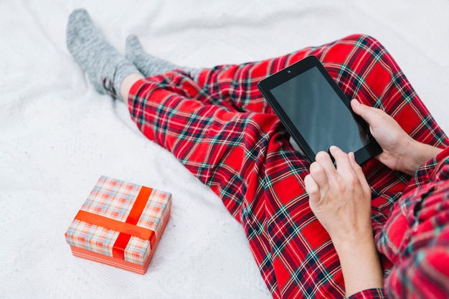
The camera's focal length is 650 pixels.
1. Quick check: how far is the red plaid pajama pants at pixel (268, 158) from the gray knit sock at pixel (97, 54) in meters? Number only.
0.55
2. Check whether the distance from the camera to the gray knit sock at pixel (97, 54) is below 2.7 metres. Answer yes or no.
Yes
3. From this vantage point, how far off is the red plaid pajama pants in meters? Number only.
1.15
